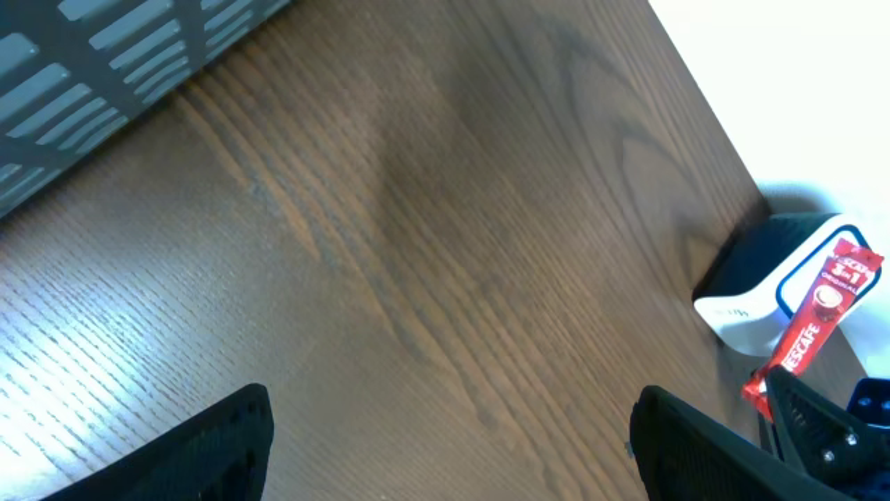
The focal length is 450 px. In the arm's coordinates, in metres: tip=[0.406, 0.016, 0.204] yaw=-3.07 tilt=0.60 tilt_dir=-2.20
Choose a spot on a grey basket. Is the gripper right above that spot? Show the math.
Grey basket: at (98, 54)
Going straight down, the gripper lands at: (312, 299)
Gap right in the image ≈ -0.080 m
Gap up in the image ≈ 0.091 m
Image right, in the arm's axes = (cos(yaw), sin(yaw)) = (cos(-3.07), sin(-3.07)) = (-0.997, -0.072)
Image up, in the arm's axes = (-sin(yaw), cos(yaw)) = (0.072, -0.997)
Move = gap right × image right + gap up × image up = -0.080 × (-0.997, -0.072) + 0.091 × (0.072, -0.997) = (0.086, -0.085) m
New position = tip + move = (0.406, 0.016) + (0.086, -0.085) = (0.492, -0.069) m
Length of the move = √(0.086² + (-0.085)²) = 0.121 m
Lined up (within 0.02 m)? 0.121 ≥ 0.02, so no
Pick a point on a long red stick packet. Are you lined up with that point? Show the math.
Long red stick packet: at (851, 266)
Going straight down, the gripper lands at: (312, 299)
Gap right in the image ≈ 0.408 m
Gap up in the image ≈ 0.023 m
Image right, in the arm's axes = (cos(yaw), sin(yaw)) = (cos(-3.07), sin(-3.07)) = (-0.997, -0.072)
Image up, in the arm's axes = (-sin(yaw), cos(yaw)) = (0.072, -0.997)
Move = gap right × image right + gap up × image up = 0.408 × (-0.997, -0.072) + 0.023 × (0.072, -0.997) = (-0.405, -0.052) m
New position = tip + move = (0.406, 0.016) + (-0.405, -0.052) = (0.001, -0.036) m
Length of the move = √((-0.405)² + (-0.052)²) = 0.408 m
Lined up (within 0.02 m)? 0.408 ≥ 0.02, so no
